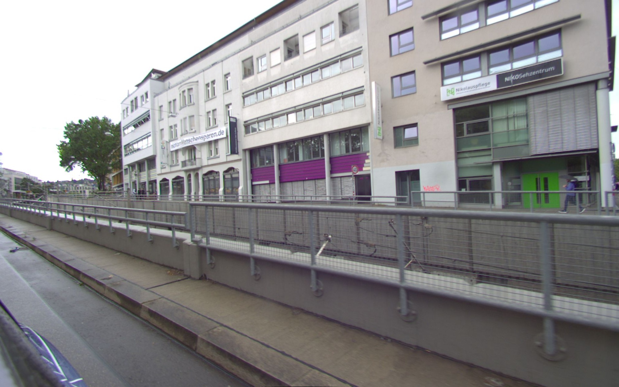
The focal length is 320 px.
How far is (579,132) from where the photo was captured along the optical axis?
1727 centimetres

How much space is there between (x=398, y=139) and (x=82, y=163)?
244 ft

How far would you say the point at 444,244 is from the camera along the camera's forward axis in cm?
1029

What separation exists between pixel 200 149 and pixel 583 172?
121ft

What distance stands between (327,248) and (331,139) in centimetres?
1698

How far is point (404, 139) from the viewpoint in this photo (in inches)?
921

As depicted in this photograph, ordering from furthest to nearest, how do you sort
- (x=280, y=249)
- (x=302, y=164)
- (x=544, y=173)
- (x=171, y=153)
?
(x=171, y=153) → (x=302, y=164) → (x=544, y=173) → (x=280, y=249)

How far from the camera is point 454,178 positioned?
21.2 m

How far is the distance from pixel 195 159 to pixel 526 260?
1545 inches

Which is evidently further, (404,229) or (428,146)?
(428,146)

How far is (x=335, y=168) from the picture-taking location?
1102 inches

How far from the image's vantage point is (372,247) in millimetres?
11975

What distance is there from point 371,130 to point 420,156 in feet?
13.9

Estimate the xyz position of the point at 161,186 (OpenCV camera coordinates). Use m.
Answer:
(-21.57, -0.81, 48.37)

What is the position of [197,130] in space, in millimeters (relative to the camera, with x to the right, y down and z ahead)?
(-13435, -7617, 40447)

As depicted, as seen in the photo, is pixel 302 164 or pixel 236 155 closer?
pixel 302 164

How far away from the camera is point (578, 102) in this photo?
1726 centimetres

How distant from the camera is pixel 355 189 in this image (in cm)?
2704

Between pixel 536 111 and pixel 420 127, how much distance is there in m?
6.62

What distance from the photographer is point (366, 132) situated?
26.6 metres

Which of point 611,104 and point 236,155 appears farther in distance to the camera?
point 236,155

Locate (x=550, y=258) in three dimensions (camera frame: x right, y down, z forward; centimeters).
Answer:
(644, 168, 842)

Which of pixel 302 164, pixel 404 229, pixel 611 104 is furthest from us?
pixel 302 164
